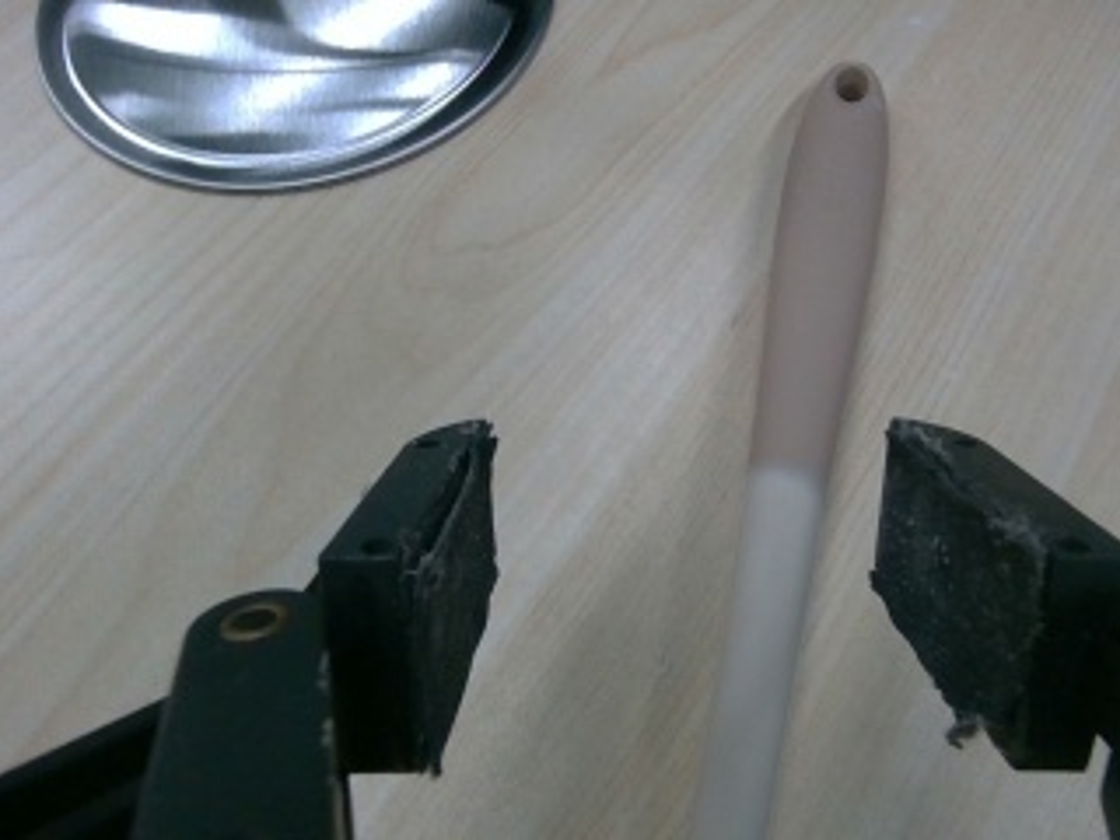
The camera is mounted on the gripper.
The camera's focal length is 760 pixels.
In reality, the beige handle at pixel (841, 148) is 22mm wide.
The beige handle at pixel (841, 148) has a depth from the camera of 191mm.
